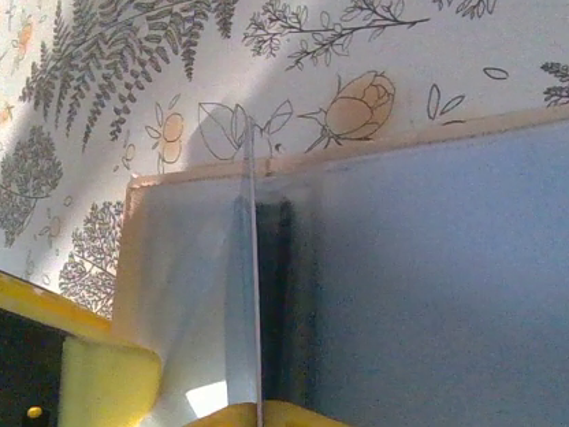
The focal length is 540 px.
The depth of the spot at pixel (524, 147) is 10.3 centimetres.
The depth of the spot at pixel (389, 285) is 11.4 centimetres.
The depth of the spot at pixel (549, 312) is 9.5 centimetres.
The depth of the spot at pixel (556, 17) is 10.5 centimetres.
